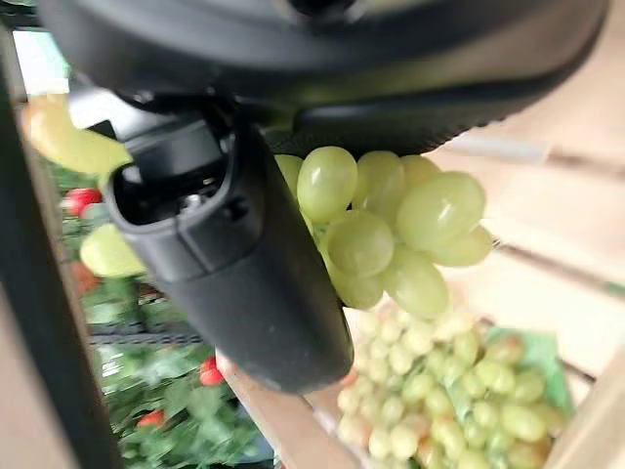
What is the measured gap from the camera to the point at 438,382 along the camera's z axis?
0.27 m

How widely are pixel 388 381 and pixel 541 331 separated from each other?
145mm

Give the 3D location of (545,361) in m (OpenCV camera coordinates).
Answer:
(0.187, 0.094, 0.235)

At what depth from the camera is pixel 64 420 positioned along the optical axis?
163 millimetres

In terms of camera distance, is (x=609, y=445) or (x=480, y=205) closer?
(x=480, y=205)

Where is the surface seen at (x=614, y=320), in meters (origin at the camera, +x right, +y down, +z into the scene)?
(0.215, 0.055, 0.207)

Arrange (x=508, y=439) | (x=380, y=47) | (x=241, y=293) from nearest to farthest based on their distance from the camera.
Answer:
(x=380, y=47)
(x=241, y=293)
(x=508, y=439)

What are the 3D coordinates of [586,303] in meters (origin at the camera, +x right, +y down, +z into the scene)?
(0.203, 0.044, 0.217)

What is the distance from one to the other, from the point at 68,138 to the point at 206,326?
0.06 m

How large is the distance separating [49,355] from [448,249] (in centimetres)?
18.9

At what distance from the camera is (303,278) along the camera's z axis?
0.07 m

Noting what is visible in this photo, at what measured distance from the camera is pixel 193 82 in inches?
1.88

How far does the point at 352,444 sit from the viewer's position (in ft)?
1.10

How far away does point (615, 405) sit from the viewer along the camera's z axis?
0.14 meters

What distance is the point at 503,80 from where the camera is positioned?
53 mm

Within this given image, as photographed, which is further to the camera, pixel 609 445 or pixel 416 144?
pixel 609 445

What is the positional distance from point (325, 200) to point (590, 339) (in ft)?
0.83

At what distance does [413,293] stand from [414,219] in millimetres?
26

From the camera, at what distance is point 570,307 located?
8.85 inches

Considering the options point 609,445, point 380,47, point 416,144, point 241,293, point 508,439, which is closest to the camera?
point 380,47

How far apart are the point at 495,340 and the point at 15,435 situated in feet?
1.11

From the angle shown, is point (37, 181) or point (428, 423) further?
point (428, 423)

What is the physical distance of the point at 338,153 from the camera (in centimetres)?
9.2
